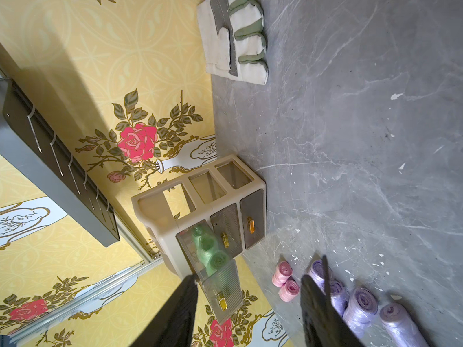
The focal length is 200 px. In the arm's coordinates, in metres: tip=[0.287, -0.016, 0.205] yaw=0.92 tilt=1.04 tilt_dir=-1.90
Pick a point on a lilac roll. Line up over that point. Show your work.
Lilac roll: at (362, 310)
Spot straight below the gripper: (439, 149)
Gap right in the picture ≈ 0.048 m (measured parallel to the ground, though from here the point appears left of the landing spot)
Gap up in the picture ≈ -0.234 m
Picture right, in the arm's axes = (cos(yaw), sin(yaw)) = (cos(0.92), sin(0.92)) = (0.606, 0.796)
Picture up, in the arm's axes = (-sin(yaw), cos(yaw)) = (-0.796, 0.606)
Move = gap right × picture right + gap up × picture up = 0.048 × (0.606, 0.796) + (-0.234) × (-0.796, 0.606) = (0.215, -0.104) m
Target = tip + move = (0.287, -0.016) + (0.215, -0.104) = (0.502, -0.120) m
Distance to move = √(0.215² + (-0.104)²) = 0.239 m
Lined up before the move (within 0.02 m)? 0.239 ≥ 0.02, so no
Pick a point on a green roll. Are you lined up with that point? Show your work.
Green roll: at (219, 259)
Spot straight below the gripper: (439, 149)
Gap right in the picture ≈ -0.132 m
Gap up in the picture ≈ -0.240 m
Picture right, in the arm's axes = (cos(yaw), sin(yaw)) = (cos(0.92), sin(0.92)) = (0.606, 0.796)
Picture up, in the arm's axes = (-sin(yaw), cos(yaw)) = (-0.796, 0.606)
Move = gap right × picture right + gap up × picture up = -0.132 × (0.606, 0.796) + (-0.240) × (-0.796, 0.606) = (0.111, -0.251) m
Target = tip + move = (0.287, -0.016) + (0.111, -0.251) = (0.398, -0.267) m
Distance to move = √(0.111² + (-0.251)²) = 0.274 m
Lined up (within 0.02 m)? 0.274 ≥ 0.02, so no
